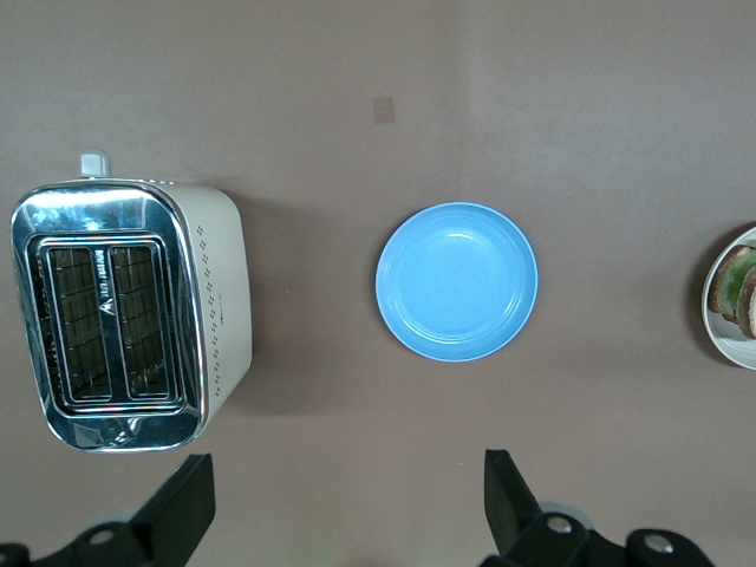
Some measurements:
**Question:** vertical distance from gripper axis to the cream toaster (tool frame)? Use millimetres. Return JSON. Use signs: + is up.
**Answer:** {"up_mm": 18}

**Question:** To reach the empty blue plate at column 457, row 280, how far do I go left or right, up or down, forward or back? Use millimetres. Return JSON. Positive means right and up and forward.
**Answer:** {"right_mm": 105, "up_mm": 36, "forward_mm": 417}

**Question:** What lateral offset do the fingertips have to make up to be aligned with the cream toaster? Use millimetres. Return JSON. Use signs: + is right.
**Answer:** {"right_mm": -215}

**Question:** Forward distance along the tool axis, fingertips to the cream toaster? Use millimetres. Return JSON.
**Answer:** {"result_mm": 246}

